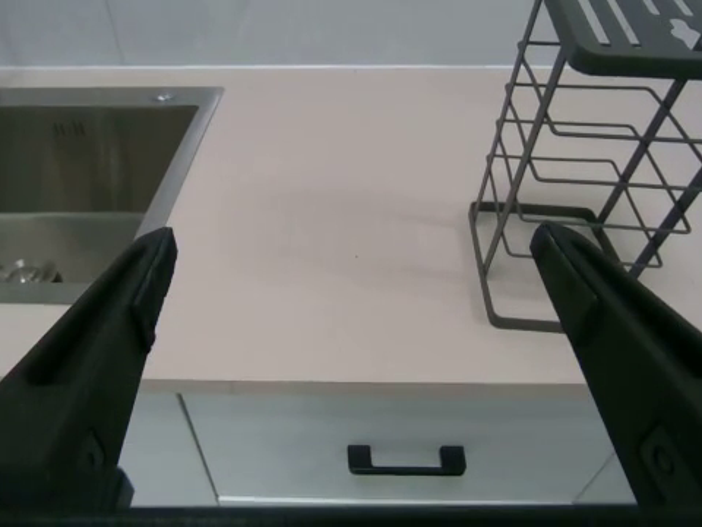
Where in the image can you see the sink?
(32,161)

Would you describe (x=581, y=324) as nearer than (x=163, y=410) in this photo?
Yes

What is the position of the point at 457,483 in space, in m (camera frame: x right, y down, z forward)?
(0.102, 0.212, 0.465)

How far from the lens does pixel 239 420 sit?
370 millimetres

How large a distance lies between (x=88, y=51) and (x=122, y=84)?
96 mm

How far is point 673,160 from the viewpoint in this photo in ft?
1.838

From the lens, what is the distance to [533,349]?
1.159 ft

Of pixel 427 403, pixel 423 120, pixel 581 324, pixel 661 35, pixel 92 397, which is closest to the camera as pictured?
pixel 92 397

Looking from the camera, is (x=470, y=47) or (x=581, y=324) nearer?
(x=581, y=324)

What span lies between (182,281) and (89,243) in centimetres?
34.7

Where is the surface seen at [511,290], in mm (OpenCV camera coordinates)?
(128, 22, 393)

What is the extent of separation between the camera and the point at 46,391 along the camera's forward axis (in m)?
0.074

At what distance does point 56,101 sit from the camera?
624 mm

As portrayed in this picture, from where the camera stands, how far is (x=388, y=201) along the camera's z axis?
1.572 feet

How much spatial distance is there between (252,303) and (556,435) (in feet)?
0.882

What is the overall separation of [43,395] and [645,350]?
0.104 meters

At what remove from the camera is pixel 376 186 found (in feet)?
1.635

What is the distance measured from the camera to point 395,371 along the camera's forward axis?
33.3cm
